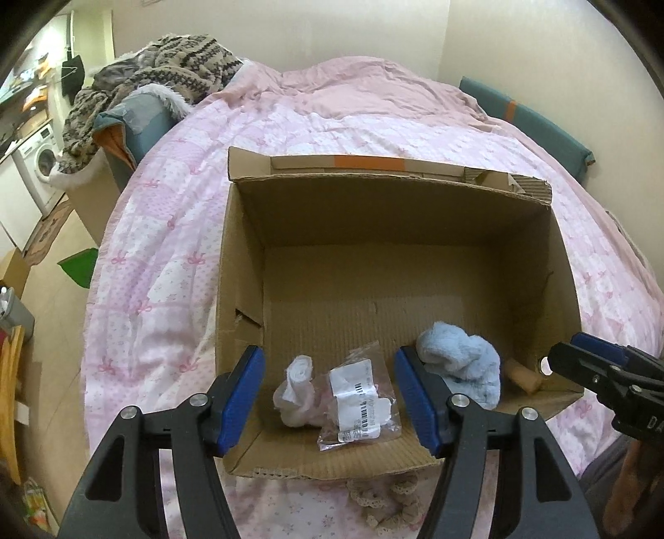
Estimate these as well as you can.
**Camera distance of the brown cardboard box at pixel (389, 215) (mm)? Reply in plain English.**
The brown cardboard box at pixel (389, 215) sits 203 mm from the camera.

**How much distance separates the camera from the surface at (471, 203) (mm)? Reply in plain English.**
The camera is separated from the surface at (471, 203) by 181 mm.

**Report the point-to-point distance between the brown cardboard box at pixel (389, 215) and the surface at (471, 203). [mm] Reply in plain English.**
The distance separating the brown cardboard box at pixel (389, 215) and the surface at (471, 203) is roughly 72 mm.

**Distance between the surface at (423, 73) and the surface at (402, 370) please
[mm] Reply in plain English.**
The 3D distance between the surface at (423, 73) and the surface at (402, 370) comes to 1921 mm.

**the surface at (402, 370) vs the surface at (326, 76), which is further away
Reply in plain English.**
Of the two, the surface at (402, 370) and the surface at (326, 76), the farther is the surface at (326, 76).

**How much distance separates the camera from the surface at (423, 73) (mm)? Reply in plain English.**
From where the picture was taken, the surface at (423, 73) is about 1210 mm away.

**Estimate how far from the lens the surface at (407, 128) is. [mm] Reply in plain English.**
The surface at (407, 128) is at a depth of 661 mm.

